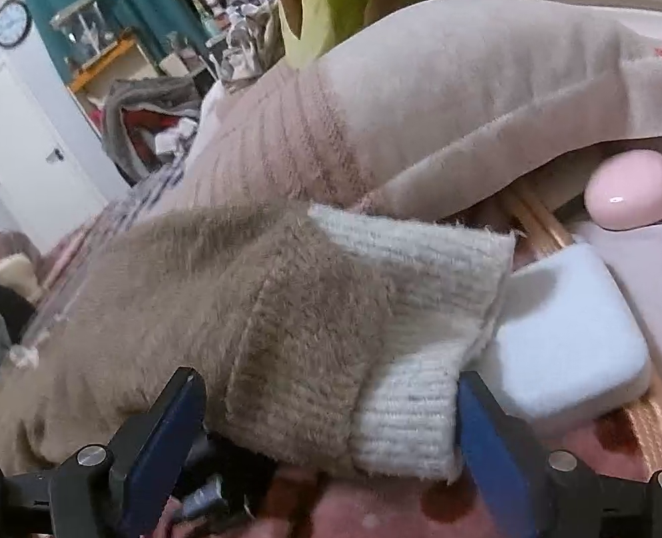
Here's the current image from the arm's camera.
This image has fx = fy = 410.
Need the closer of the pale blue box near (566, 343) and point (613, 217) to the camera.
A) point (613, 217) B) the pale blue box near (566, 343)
B
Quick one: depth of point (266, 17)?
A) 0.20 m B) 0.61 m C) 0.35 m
B
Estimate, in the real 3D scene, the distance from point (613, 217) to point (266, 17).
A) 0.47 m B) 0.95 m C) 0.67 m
C
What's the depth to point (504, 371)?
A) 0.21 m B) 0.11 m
B
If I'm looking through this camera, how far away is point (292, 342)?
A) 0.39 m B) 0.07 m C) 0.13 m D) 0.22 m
C
